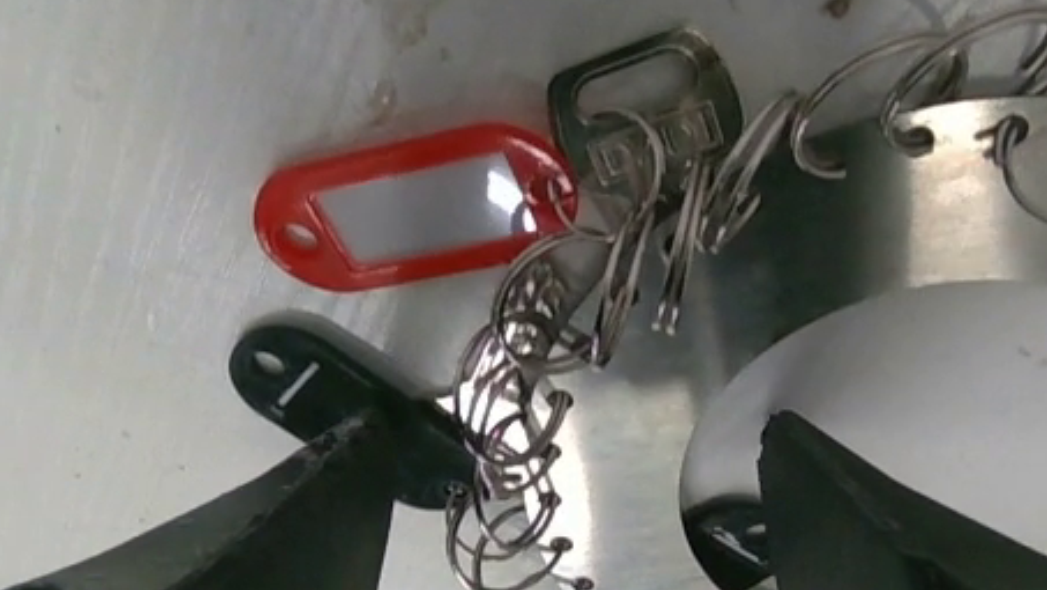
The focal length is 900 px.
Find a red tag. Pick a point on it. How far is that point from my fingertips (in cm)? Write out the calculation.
Where the fingertips would meet: pixel (577, 427), depth ~ 14.9 cm
Red tag: pixel (440, 204), depth ~ 13.0 cm
Ahead = object depth - fingertip depth = 13.0 - 14.9 = -1.9 cm
Right of the fingertips ~ -2.0 cm
Down from the fingertips ~ -3.4 cm
Total distance = sqrt(ahead**2 + right**2 + down**2) = sqrt((-1.9)**2 + (-2.0)**2 + (-3.4)**2) = 4.4 cm
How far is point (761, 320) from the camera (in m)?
0.139
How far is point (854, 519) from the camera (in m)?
0.099
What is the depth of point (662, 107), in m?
0.119
